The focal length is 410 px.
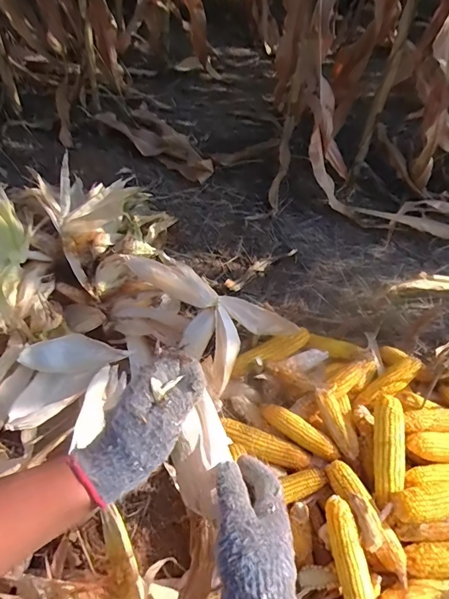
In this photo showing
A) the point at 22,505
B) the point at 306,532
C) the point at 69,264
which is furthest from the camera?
the point at 69,264

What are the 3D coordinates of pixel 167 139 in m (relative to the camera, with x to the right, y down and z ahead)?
(-0.195, -0.550, 1.413)

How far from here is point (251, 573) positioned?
324 millimetres

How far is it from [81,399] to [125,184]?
1.743 feet

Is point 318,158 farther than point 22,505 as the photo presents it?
Yes

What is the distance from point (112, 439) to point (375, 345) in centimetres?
83.3

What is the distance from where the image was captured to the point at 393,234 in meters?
1.302

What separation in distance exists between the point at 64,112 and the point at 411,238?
119.9 centimetres

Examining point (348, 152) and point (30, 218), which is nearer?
point (30, 218)

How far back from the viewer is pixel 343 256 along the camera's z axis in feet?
4.019

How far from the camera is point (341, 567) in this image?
2.238 feet

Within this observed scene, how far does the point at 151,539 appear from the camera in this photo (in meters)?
0.760

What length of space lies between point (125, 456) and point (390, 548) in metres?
0.573

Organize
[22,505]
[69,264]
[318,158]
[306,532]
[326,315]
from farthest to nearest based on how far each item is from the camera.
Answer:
[318,158] → [326,315] → [69,264] → [306,532] → [22,505]

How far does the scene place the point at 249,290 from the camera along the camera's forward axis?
1.144 m

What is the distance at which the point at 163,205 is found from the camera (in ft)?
4.246

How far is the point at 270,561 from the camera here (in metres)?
0.334

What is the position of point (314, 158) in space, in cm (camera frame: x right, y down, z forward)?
(27.9, -43.8, 127.9)

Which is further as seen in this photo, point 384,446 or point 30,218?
point 30,218

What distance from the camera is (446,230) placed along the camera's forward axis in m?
1.333

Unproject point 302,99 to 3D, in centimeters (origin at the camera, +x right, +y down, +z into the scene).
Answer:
(25.1, -64.6, 132.5)

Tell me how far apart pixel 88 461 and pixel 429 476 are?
0.679 m

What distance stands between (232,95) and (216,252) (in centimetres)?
83.6
